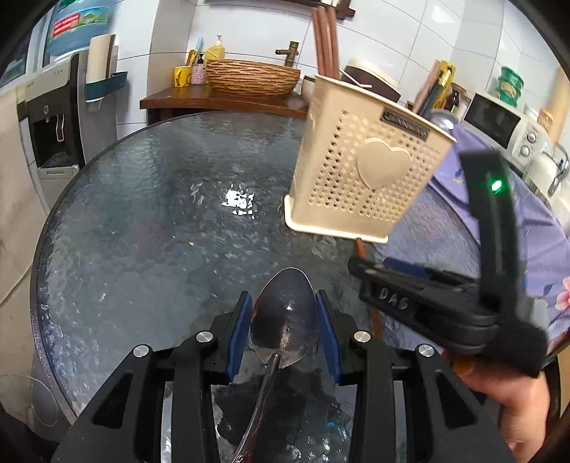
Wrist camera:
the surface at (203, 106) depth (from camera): 24 inches
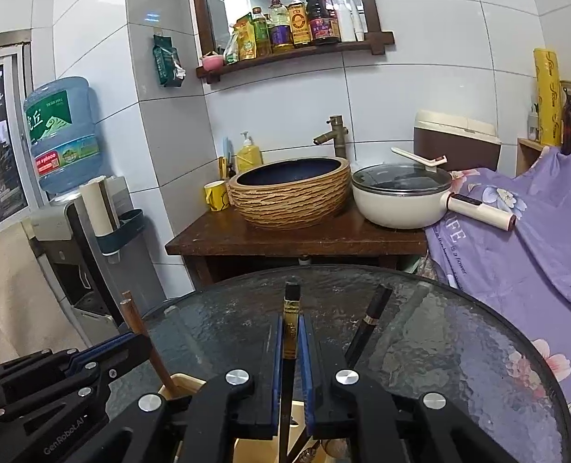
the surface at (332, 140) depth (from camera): 41 inches
